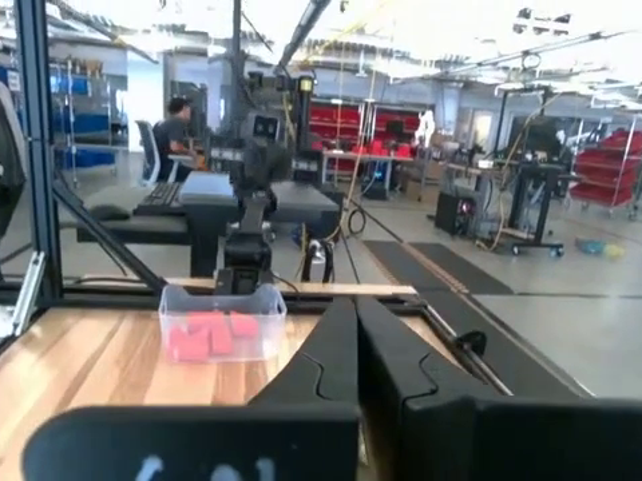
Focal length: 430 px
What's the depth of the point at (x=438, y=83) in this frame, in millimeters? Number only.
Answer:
5310
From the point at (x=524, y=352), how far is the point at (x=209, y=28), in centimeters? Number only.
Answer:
450.0
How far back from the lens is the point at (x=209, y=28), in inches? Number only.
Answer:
189.5
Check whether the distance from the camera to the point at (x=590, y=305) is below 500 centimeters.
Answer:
yes
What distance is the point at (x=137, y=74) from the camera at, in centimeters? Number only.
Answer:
495.3
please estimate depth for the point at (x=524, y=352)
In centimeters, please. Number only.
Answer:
261.9
